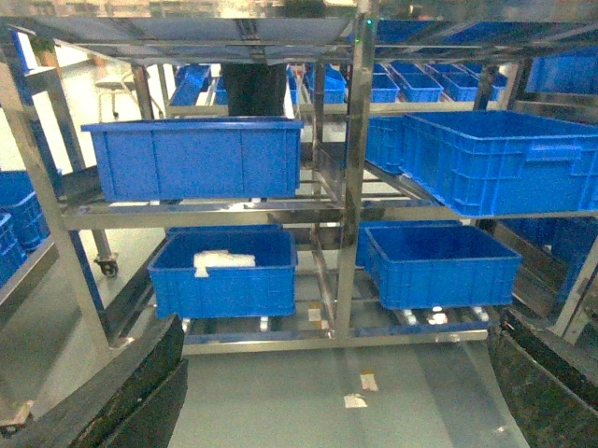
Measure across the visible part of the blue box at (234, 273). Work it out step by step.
Actual size ≈ 40.3 cm
Opposite edges: (151, 276), (293, 272)
Size in the image = √((293 - 151)² + (276 - 272)²) = 142 px
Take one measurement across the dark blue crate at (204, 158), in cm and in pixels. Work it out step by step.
Actual size ≈ 44.9 cm
Opposite edges: (97, 161), (299, 156)
Size in the image = √((299 - 97)² + (161 - 156)²) = 202 px
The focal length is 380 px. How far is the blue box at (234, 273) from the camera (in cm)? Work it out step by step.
Distance = focal length · actual size / size in the image = 380 · 40.3 / 142 = 107.8 cm
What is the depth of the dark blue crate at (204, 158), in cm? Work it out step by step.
Distance = focal length · actual size / size in the image = 380 · 44.9 / 202 = 84.5 cm
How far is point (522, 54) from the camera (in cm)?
116.0
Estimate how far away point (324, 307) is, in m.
1.385
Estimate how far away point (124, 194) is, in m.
0.868
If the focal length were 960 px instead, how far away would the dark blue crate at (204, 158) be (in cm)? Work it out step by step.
Distance = focal length · actual size / size in the image = 960 · 44.9 / 202 = 213.4 cm
